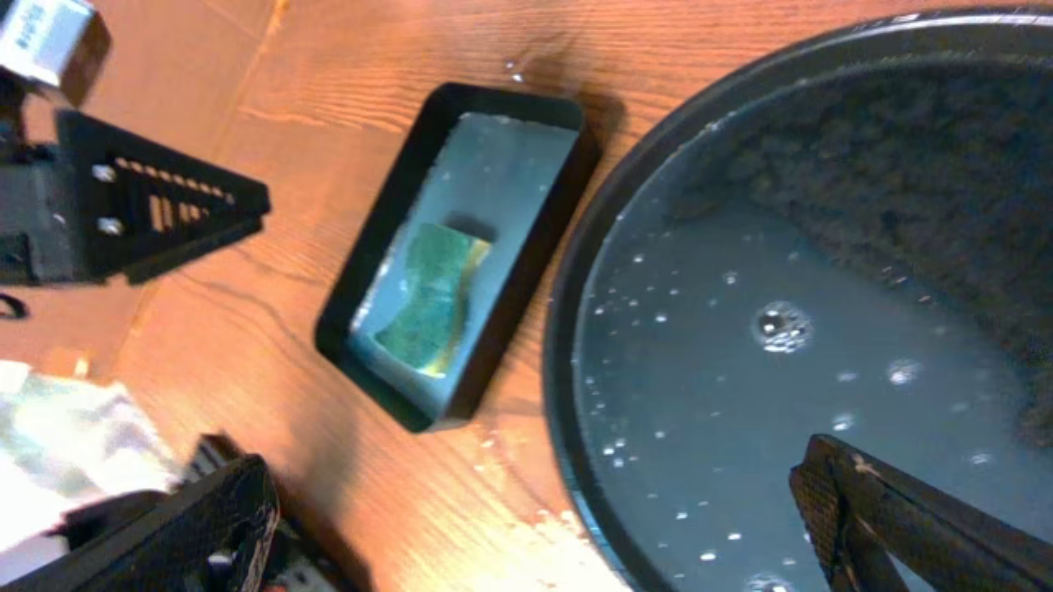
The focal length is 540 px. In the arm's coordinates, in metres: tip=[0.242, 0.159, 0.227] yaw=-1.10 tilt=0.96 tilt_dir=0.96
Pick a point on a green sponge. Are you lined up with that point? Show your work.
Green sponge: at (431, 296)
Where the gripper would land if lowered straight down: (773, 502)
Offset right in the picture ≈ -0.225 m
Offset up in the picture ≈ 0.153 m
Picture right, in the arm's axes = (cos(yaw), sin(yaw)) = (cos(-1.10), sin(-1.10)) = (0.454, -0.891)
Picture up, in the arm's axes = (-sin(yaw), cos(yaw)) = (0.891, 0.454)
Move = offset right × picture right + offset up × picture up = -0.225 × (0.454, -0.891) + 0.153 × (0.891, 0.454) = (0.034, 0.270) m
New position = tip + move = (0.242, 0.159) + (0.034, 0.270) = (0.276, 0.429) m
Distance to move = √(0.034² + 0.270²) = 0.272 m
Lined up (within 0.02 m)? 0.272 ≥ 0.02, so no
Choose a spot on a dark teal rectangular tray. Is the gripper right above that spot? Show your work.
Dark teal rectangular tray: at (543, 165)
Where the gripper would land if lowered straight down: (773, 502)
Offset right in the picture ≈ -0.133 m
Offset up in the picture ≈ 0.253 m
Picture right, in the arm's axes = (cos(yaw), sin(yaw)) = (cos(-1.10), sin(-1.10)) = (0.454, -0.891)
Picture up, in the arm's axes = (-sin(yaw), cos(yaw)) = (0.891, 0.454)
Move = offset right × picture right + offset up × picture up = -0.133 × (0.454, -0.891) + 0.253 × (0.891, 0.454) = (0.165, 0.233) m
New position = tip + move = (0.242, 0.159) + (0.165, 0.233) = (0.407, 0.392) m
Distance to move = √(0.165² + 0.233²) = 0.286 m
Lined up (within 0.02 m)? 0.286 ≥ 0.02, so no
